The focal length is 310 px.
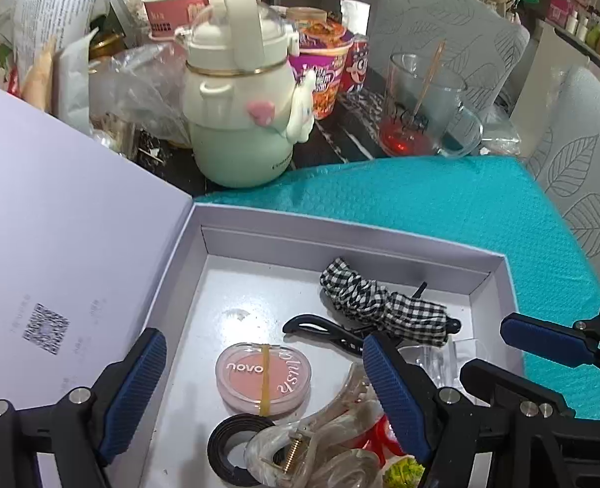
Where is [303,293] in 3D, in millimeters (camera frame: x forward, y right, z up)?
(215, 3, -34)

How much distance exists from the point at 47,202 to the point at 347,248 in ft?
0.594

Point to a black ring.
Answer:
(233, 455)

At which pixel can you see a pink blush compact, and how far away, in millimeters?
[263,378], 155 millimeters

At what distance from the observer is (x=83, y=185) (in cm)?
13.4

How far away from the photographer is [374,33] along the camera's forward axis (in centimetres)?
68.0

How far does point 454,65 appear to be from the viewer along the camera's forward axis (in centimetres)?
52.8

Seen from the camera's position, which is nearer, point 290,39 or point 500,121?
point 290,39

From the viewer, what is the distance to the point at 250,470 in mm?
122

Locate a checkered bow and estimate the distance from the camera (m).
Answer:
[383,307], 0.174 m

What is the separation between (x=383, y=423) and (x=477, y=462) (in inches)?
3.59

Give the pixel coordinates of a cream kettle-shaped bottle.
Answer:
(235, 101)

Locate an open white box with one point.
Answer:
(213, 221)

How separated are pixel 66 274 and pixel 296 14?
630 millimetres

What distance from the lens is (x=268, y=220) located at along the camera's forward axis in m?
0.190

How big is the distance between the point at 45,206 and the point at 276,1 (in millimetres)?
3790

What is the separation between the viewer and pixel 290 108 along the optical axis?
0.732 feet

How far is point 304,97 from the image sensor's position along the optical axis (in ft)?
0.747

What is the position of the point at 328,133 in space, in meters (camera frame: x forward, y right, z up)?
(0.354, 0.037, 0.133)

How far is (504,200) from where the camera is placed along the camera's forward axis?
284 mm

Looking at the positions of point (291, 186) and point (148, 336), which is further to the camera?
point (291, 186)

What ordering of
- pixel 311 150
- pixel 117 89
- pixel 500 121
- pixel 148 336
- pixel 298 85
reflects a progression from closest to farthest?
pixel 148 336
pixel 117 89
pixel 298 85
pixel 311 150
pixel 500 121
